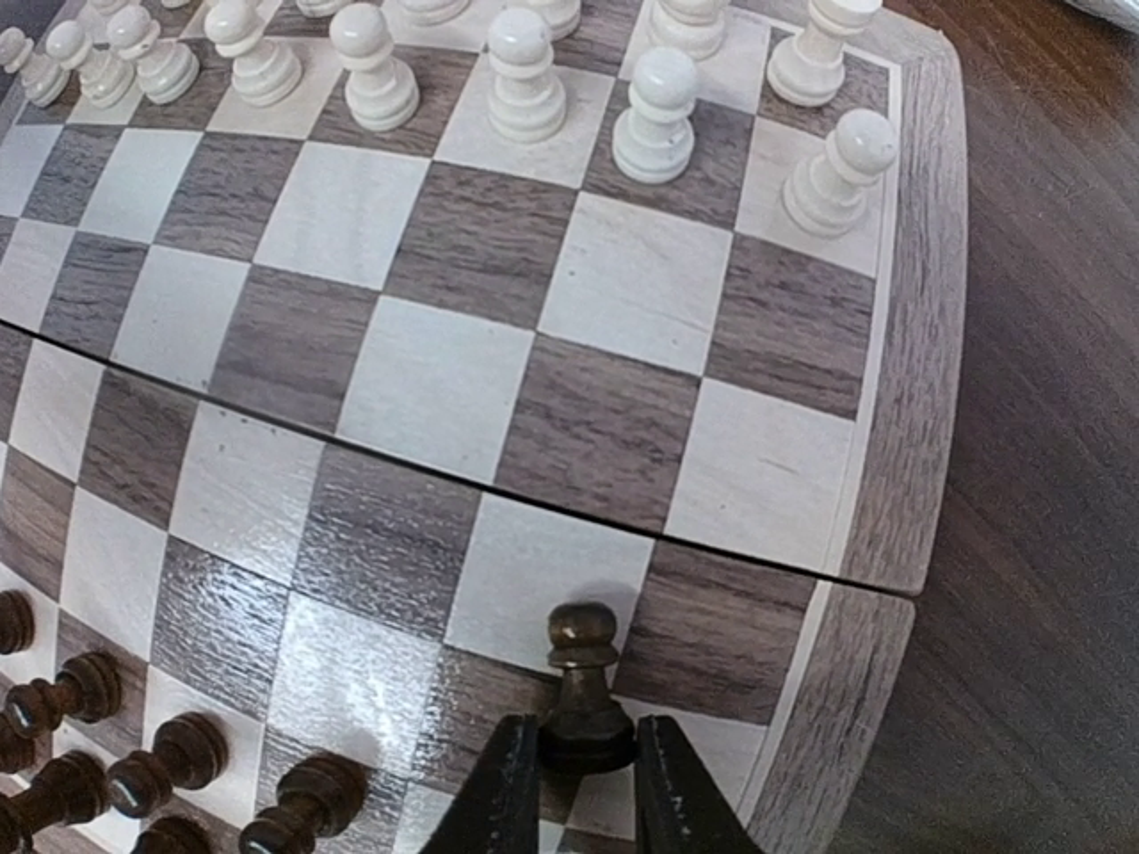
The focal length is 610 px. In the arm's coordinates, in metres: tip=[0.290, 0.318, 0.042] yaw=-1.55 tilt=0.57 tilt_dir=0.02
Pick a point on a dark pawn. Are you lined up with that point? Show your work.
Dark pawn: at (588, 737)
Spot straight below the gripper: (588, 745)
Gap right in the image ≈ 0.000 m
Gap up in the image ≈ 0.004 m
Image right, in the arm's axes = (cos(yaw), sin(yaw)) = (cos(-1.55), sin(-1.55)) = (0.021, -1.000)
Image up, in the arm's axes = (-sin(yaw), cos(yaw)) = (1.000, 0.021)
Move = gap right × image right + gap up × image up = 0.000 × (0.021, -1.000) + 0.004 × (1.000, 0.021) = (0.004, 0.000) m
Goal = tip + move = (0.290, 0.318) + (0.004, 0.000) = (0.294, 0.318) m
Length of the move = √(0.004² + 0.000²) = 0.004 m
Lined up (within 0.02 m)? 0.004 < 0.02, so yes
